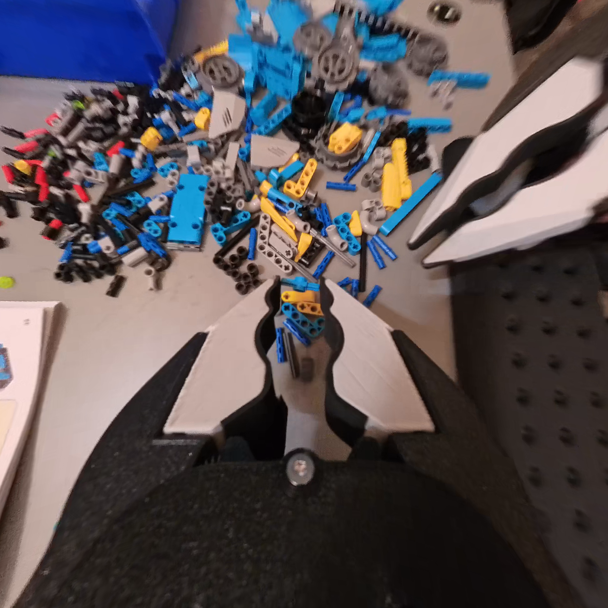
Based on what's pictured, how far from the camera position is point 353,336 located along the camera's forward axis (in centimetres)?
9.2

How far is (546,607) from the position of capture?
3.7 cm

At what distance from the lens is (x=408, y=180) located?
20.3cm

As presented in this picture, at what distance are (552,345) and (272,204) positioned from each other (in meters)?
0.209

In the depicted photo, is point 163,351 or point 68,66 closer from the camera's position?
point 163,351

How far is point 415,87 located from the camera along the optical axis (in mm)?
238

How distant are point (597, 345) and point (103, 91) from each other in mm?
416

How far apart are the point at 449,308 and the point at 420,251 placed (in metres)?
0.048

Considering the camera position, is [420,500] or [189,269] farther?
[189,269]

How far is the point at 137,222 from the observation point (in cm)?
18.9

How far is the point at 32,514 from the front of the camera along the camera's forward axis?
0.145 meters

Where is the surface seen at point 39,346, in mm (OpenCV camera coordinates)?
(-168, 27, 161)

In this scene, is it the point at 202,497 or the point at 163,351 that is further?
the point at 163,351

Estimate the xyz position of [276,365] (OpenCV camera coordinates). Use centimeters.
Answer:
(-1.9, 4.2, 17.2)

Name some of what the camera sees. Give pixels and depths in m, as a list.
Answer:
- small blue connector (298, 282): 0.169 m
- grey table (108, 329): 0.173 m

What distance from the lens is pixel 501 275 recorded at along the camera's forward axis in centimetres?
17.4

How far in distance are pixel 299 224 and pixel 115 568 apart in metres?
0.182

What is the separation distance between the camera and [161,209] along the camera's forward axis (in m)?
0.194
